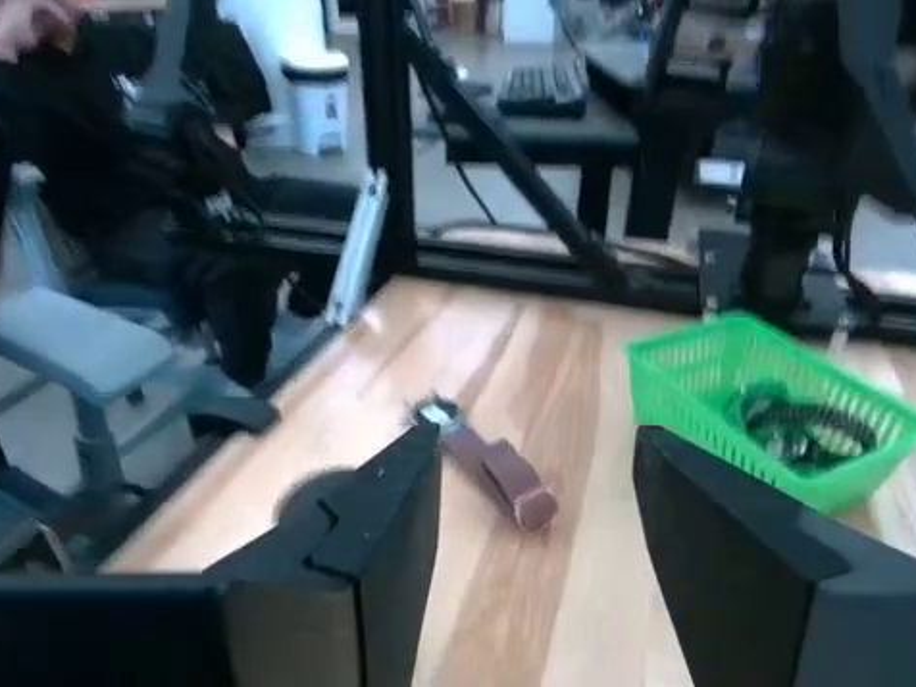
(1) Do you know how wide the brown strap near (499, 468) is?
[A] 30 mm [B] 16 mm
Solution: A
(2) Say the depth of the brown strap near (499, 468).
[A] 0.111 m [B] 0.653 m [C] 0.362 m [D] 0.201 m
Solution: C
